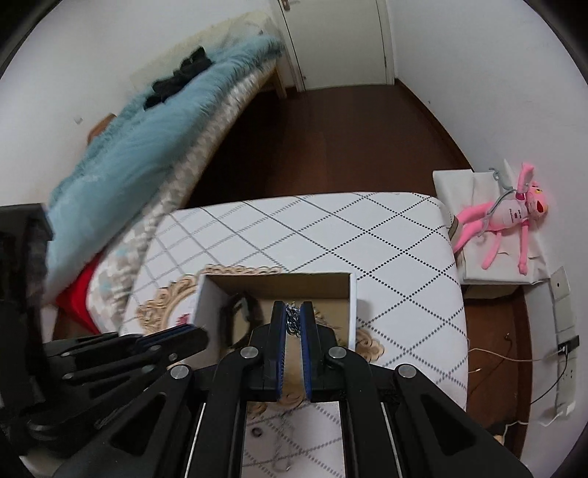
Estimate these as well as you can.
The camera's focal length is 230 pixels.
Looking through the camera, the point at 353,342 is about 7.1 inches away.
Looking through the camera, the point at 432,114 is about 41.3 inches away.
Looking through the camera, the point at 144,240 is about 17.8 inches away.
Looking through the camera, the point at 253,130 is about 57.8 inches away.
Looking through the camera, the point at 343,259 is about 12.0 inches away.
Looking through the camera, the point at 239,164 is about 49.8 inches away.
